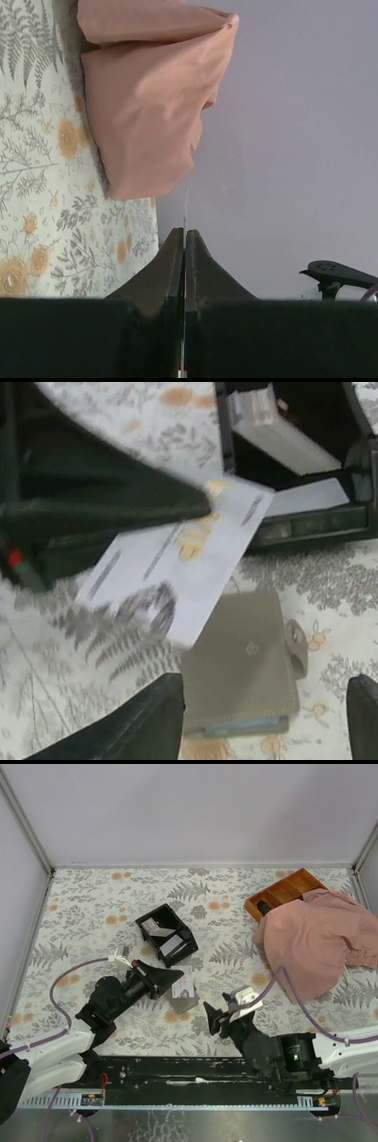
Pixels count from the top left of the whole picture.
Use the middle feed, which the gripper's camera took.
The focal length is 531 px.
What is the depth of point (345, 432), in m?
0.468
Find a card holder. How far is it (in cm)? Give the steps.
Pixel: (237, 666)
Opposite edges: (240, 592), (248, 734)
Size in the image = sqrt((248 - 240)^2 + (734 - 592)^2) = 142 px
Physical size ≈ 10.6 cm
Distance = focal length * physical size / size in the image = 531 * 10.6 / 142 = 39.6 cm
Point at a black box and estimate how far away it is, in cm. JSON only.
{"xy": [361, 459], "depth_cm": 43.2}
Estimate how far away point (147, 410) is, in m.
0.590
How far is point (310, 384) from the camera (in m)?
0.480
